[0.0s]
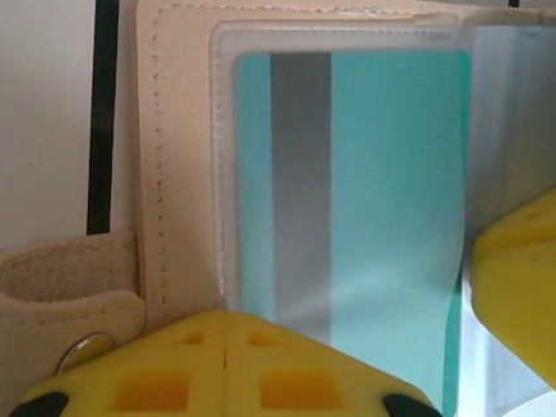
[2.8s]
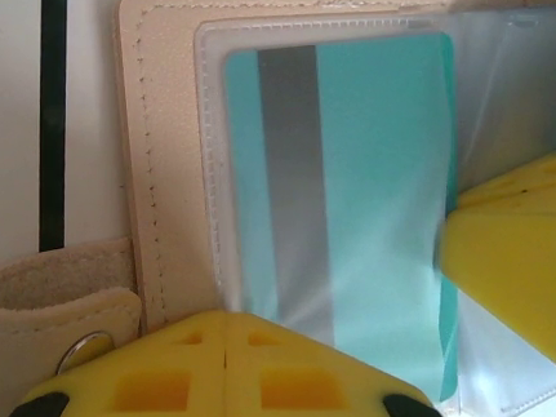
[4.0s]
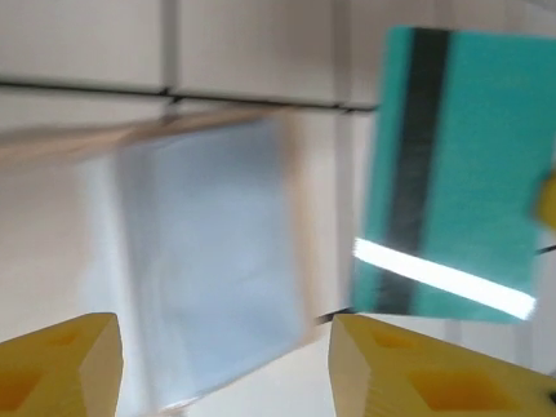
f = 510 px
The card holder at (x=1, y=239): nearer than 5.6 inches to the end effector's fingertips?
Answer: Yes.
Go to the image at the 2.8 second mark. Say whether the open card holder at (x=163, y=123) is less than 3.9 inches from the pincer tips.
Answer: Yes.
